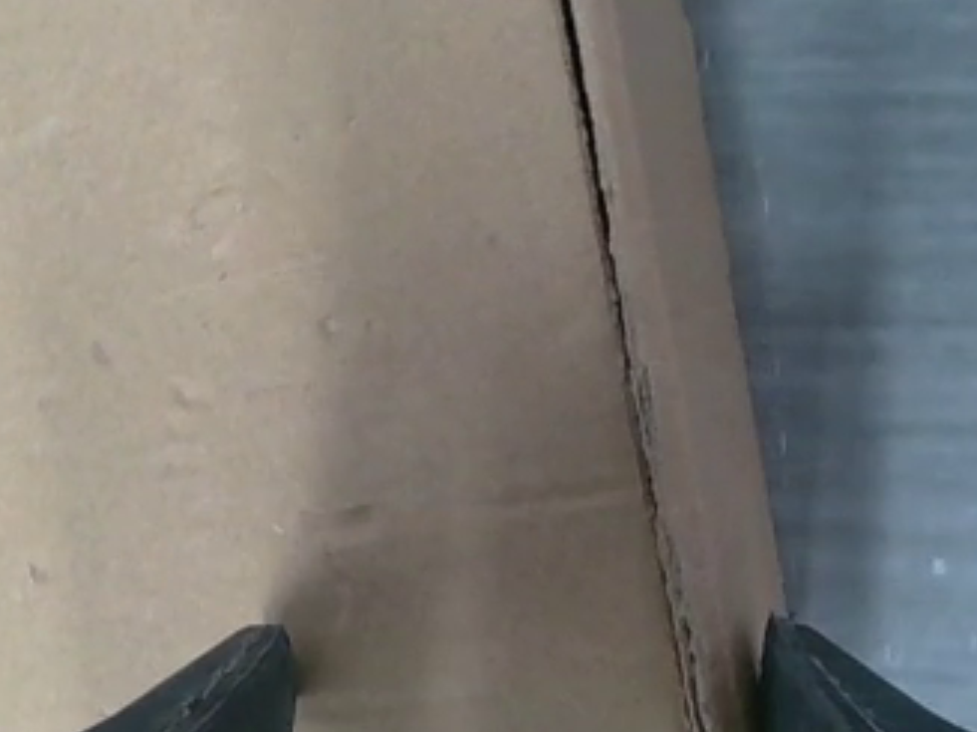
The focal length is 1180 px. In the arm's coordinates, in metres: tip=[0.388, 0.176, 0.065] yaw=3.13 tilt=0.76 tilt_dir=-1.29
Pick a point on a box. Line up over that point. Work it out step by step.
Box: at (153, 210)
Where the gripper would land: (516, 641)
Gap right in the image ~ -0.047 m
Gap up in the image ~ 0.054 m
Image right, in the arm's axes = (cos(yaw), sin(yaw)) = (cos(3.13), sin(3.13)) = (-1.000, 0.012)
Image up, in the arm's axes = (-sin(yaw), cos(yaw)) = (-0.012, -1.000)
Move = gap right * image right + gap up * image up = -0.047 * (-1.000, 0.012) + 0.054 * (-0.012, -1.000) = (0.046, -0.055) m
New position = tip + move = (0.388, 0.176) + (0.046, -0.055) = (0.434, 0.121) m
Distance to move = sqrt(0.046**2 + (-0.055)**2) = 0.072 m
Lined up already (within 0.02 m)? 0.072 >= 0.02, so no
